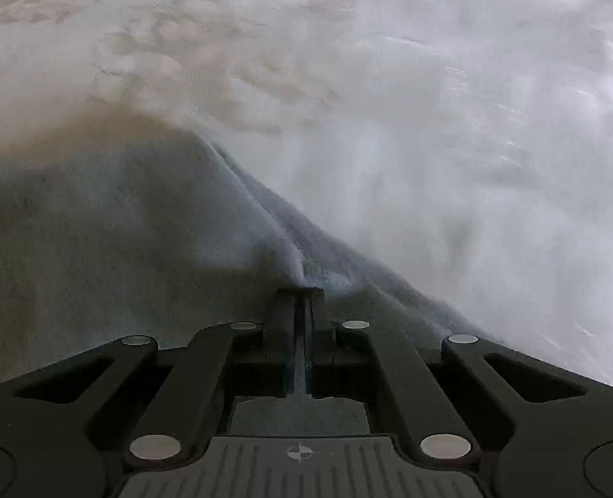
- Which is closer to where the photo was taken from, the surface at (451, 82) or the surface at (406, 399)?
- the surface at (406, 399)
- Which is closer to where the photo was taken from, the surface at (548, 323) or the surface at (282, 452)?
- the surface at (282, 452)
- Which is closer to where the photo was taken from, the surface at (338, 128) or the surface at (189, 458)?
- the surface at (189, 458)
- What distance separates the surface at (425, 29) from the camera? No need to be exact.
- 20cm
- Estimate the distance that separates the surface at (338, 128) and the surface at (406, 399). No need to be exact.
- 13cm
- Distance between the surface at (425, 29) and the surface at (189, 458) please
No need to be exact.
- 20cm
